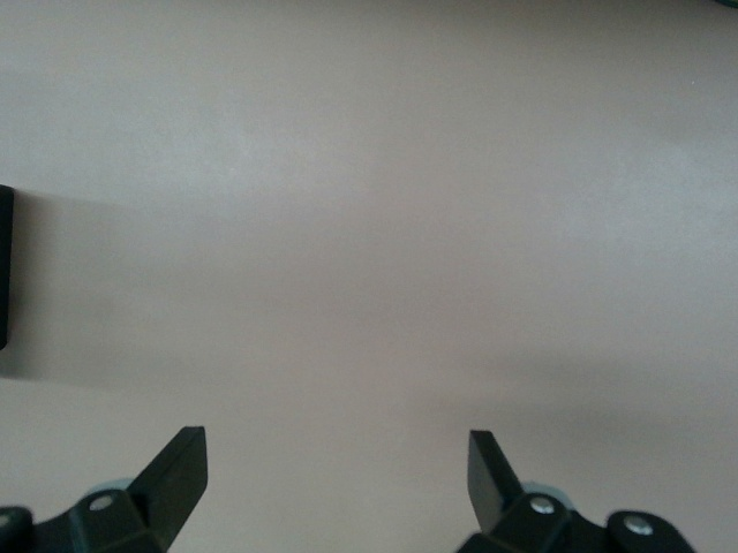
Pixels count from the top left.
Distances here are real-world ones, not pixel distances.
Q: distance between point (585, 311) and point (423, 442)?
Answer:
270 mm
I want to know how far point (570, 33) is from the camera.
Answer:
534 mm
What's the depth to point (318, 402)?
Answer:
595 mm
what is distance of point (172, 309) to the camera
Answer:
594 mm
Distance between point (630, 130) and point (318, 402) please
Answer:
522 mm
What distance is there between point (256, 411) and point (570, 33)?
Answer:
623 mm
